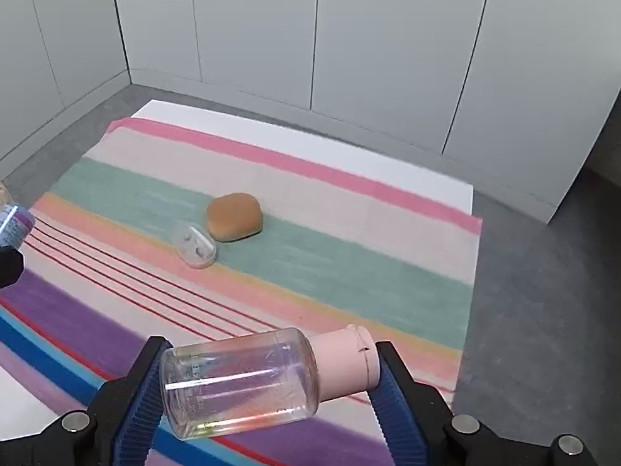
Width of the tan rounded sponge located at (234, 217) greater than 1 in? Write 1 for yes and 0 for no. 1
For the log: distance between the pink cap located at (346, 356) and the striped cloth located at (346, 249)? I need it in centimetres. Straight line: 32.9 cm.
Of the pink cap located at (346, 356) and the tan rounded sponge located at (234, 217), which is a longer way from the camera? That's the tan rounded sponge.
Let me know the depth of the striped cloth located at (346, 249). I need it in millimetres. Approximately 418 mm.
